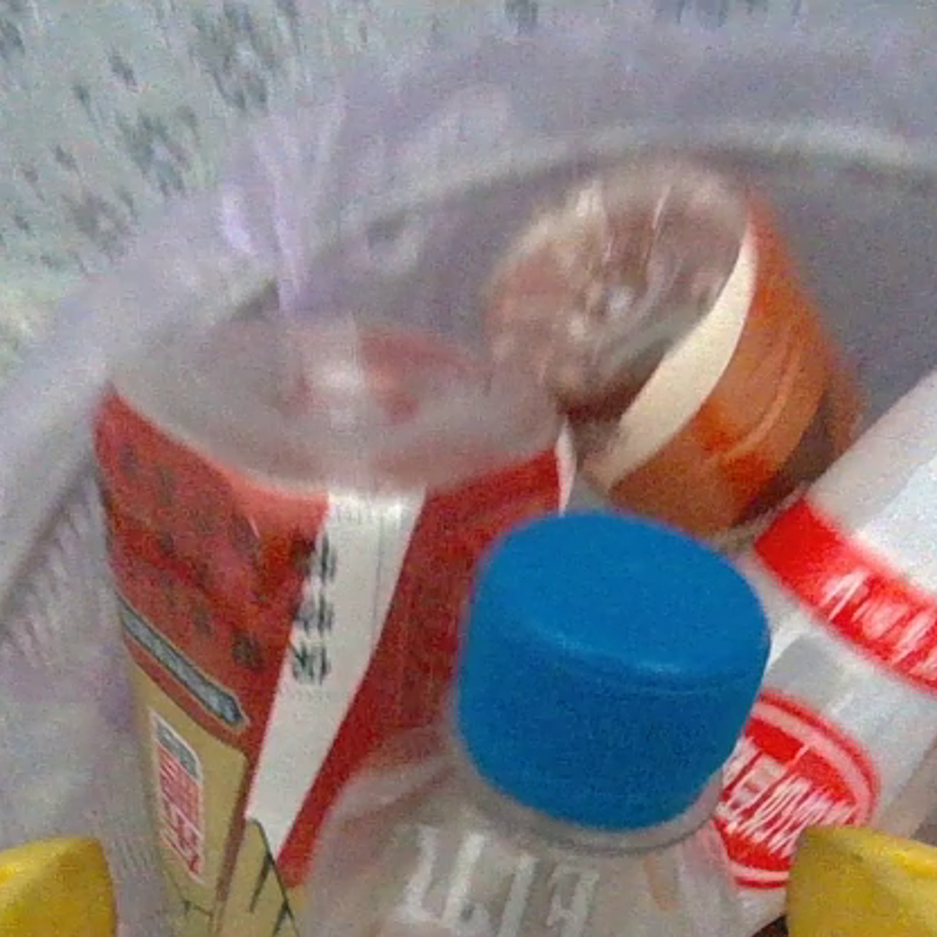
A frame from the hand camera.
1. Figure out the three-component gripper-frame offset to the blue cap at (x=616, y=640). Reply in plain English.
About 1.4 centimeters to the right, 3.1 centimeters up and 0.3 centimeters back.
